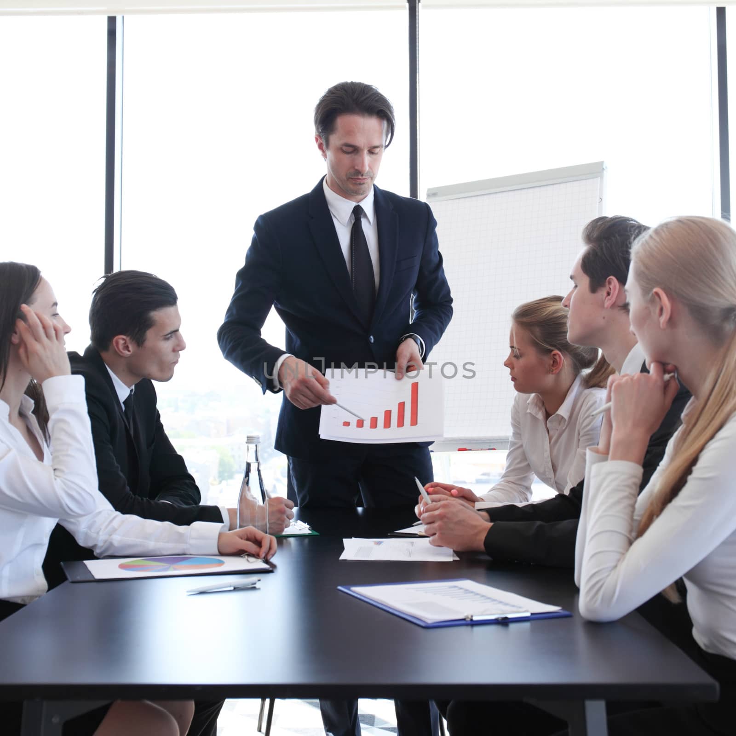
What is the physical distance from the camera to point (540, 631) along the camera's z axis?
37.7 inches

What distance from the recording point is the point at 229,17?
372cm

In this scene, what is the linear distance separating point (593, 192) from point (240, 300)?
70.3 inches

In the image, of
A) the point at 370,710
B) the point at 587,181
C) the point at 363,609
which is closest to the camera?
the point at 363,609

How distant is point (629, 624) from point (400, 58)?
328 cm

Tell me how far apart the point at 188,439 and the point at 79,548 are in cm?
203

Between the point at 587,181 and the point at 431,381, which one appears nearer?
the point at 431,381

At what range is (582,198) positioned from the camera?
334cm

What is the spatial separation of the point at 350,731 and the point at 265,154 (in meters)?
2.67

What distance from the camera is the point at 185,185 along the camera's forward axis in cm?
372

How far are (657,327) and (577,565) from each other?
403 mm

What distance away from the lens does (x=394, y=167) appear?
3.68 m

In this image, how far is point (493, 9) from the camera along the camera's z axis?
367 centimetres

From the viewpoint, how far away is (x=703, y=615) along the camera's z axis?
1080mm

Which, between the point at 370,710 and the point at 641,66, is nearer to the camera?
the point at 370,710

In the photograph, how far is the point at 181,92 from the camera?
148 inches

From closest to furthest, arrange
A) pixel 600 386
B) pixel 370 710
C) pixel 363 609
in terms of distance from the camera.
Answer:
1. pixel 363 609
2. pixel 600 386
3. pixel 370 710

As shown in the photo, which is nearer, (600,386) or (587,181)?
(600,386)

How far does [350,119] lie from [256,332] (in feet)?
2.37

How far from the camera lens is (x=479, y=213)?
3486mm

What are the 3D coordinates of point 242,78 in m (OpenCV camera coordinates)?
(-0.63, -1.45, 3.76)

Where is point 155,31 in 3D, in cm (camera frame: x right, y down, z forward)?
(-107, -169, 377)

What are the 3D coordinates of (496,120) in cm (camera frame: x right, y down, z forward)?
(63, -121, 367)
